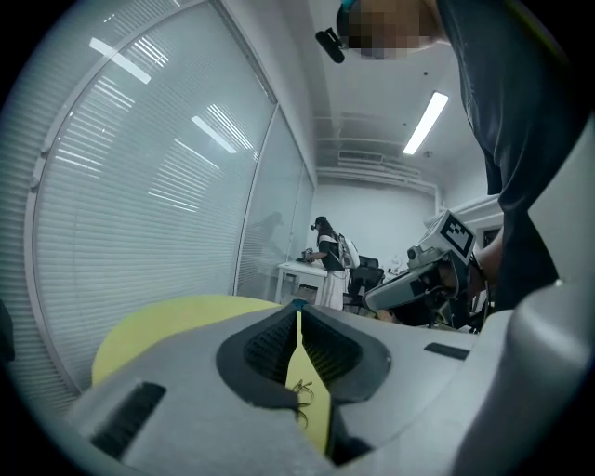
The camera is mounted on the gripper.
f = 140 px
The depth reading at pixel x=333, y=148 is 2.8 meters.
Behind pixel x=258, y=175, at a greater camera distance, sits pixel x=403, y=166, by 1.4 meters.
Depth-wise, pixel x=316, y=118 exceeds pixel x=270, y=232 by 0.7 meters.
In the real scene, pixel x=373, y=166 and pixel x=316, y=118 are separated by 1.5 meters, point to point.
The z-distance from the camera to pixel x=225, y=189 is 0.8 meters.
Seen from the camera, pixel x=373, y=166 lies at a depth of 2.6 meters.
